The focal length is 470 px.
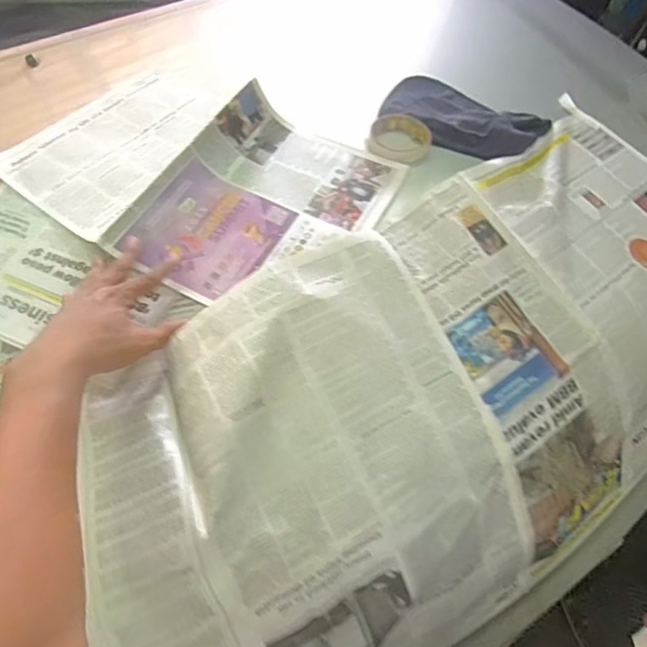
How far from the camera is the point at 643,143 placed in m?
0.752

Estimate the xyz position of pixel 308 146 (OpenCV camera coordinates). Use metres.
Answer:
(-0.022, -0.255, 0.672)

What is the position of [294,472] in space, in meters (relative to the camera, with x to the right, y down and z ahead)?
(-0.026, 0.138, 0.433)

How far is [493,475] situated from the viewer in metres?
0.496

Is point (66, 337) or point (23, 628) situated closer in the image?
point (23, 628)

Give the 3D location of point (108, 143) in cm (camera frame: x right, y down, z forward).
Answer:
(-31.0, -25.9, 67.4)

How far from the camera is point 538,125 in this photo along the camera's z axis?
2.224 feet

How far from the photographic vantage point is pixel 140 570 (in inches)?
15.43

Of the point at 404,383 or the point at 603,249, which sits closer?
the point at 404,383

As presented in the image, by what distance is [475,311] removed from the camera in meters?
0.540

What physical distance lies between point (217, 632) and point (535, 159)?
683 mm

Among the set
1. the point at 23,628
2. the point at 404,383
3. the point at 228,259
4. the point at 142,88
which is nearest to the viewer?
the point at 23,628

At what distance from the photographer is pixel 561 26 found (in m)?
0.926

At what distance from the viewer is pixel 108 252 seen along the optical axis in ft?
1.778

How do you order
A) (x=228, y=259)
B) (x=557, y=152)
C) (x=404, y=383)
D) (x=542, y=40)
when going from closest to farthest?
(x=404, y=383), (x=228, y=259), (x=557, y=152), (x=542, y=40)

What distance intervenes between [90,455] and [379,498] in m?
0.282

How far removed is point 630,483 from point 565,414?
0.214 meters

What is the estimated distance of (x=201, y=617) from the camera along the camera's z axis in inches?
15.20

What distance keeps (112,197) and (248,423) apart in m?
0.376

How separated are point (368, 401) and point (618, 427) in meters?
0.337

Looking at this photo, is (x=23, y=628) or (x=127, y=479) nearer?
(x=23, y=628)

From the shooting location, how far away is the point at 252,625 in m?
0.402

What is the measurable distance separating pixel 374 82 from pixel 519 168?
1.780 ft
